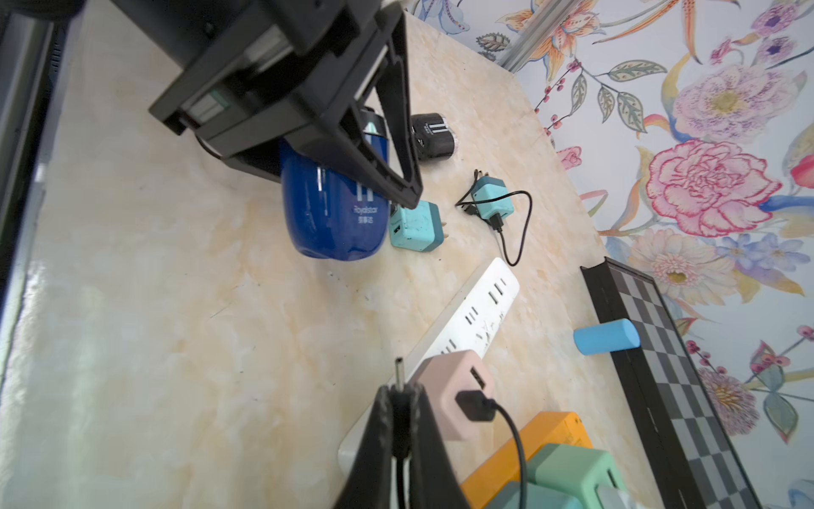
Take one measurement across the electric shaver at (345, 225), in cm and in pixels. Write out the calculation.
True span: about 4.9 cm
Edge pixels: (282, 191), (381, 245)
Span in the image = sqrt((381 - 282)^2 + (245 - 191)^2) = 113 px
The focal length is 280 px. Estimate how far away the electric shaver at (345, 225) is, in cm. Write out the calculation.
Distance from the camera = focal length * true span / span in the image = 280 * 4.9 / 113 = 12.1 cm
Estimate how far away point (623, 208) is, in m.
0.55
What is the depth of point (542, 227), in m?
0.44
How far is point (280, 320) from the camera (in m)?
0.18
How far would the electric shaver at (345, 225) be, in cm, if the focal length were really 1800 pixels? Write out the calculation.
Distance from the camera = focal length * true span / span in the image = 1800 * 4.9 / 113 = 78.1 cm
